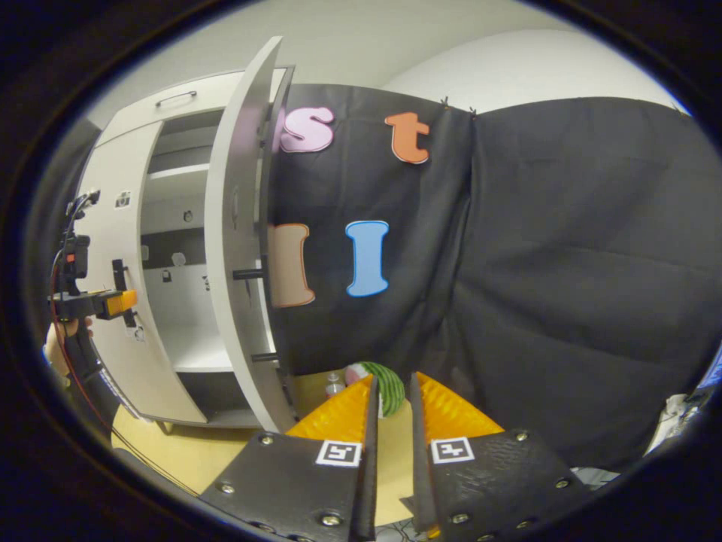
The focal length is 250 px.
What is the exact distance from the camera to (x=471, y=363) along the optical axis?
67.3 cm

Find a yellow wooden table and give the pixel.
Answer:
(209, 451)

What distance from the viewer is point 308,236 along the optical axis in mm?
566

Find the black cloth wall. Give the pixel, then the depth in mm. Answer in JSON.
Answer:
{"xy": [547, 287], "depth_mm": 420}

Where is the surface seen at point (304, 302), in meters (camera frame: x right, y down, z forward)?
(-0.143, 0.091, 0.599)

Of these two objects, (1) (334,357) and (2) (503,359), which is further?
(1) (334,357)

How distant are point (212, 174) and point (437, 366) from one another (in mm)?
895

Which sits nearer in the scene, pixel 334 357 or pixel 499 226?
pixel 499 226

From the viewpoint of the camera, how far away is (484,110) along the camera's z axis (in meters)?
0.560

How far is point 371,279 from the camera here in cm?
62.8

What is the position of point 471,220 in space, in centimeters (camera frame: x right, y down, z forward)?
(31.0, -16.5, 62.6)

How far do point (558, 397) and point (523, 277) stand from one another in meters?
0.368

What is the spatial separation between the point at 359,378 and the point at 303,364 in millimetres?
206

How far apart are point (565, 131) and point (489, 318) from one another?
604mm

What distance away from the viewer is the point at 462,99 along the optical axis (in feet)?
1.912

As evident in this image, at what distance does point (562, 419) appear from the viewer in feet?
1.082

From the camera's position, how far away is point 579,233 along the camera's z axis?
341 mm

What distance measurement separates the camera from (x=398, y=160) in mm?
575

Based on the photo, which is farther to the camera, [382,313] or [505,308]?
[382,313]
